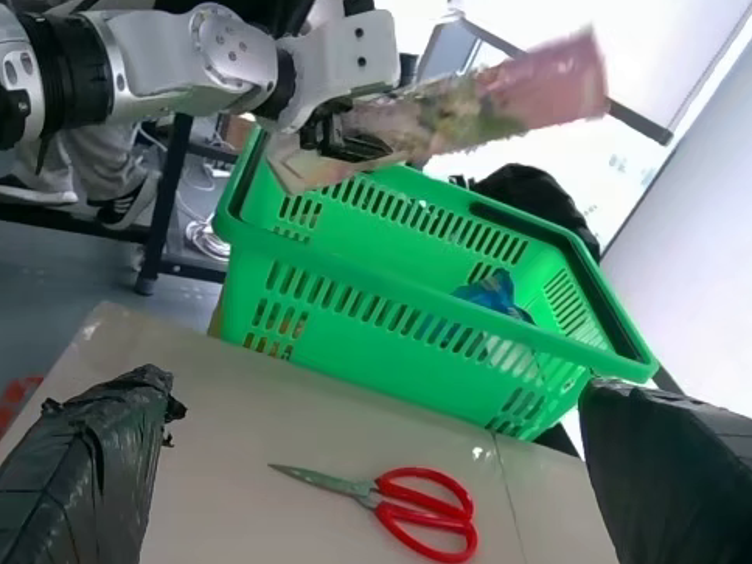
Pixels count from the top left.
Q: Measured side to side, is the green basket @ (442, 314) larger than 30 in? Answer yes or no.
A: no
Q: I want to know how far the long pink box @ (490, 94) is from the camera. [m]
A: Approximately 0.405 m.
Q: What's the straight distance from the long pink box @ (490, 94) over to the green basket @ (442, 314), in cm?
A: Around 16.1 cm.
